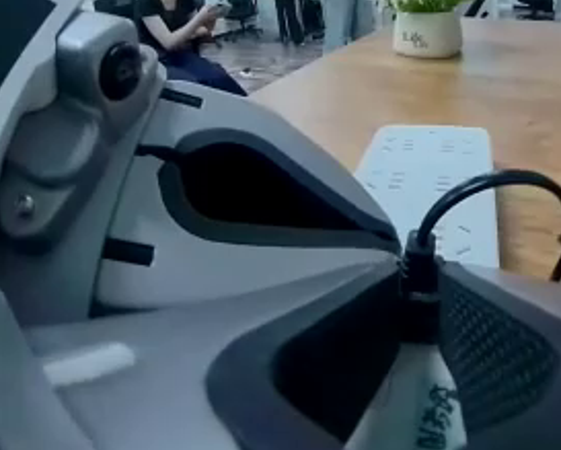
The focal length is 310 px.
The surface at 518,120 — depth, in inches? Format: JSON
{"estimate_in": 9}
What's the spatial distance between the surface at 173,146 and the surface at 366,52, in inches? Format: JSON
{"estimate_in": 20}
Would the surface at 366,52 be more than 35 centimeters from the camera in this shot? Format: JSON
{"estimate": true}
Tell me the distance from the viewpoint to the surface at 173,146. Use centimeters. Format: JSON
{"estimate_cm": 11}
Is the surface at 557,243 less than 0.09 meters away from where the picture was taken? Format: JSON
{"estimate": false}
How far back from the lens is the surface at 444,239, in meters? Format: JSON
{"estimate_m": 0.14}
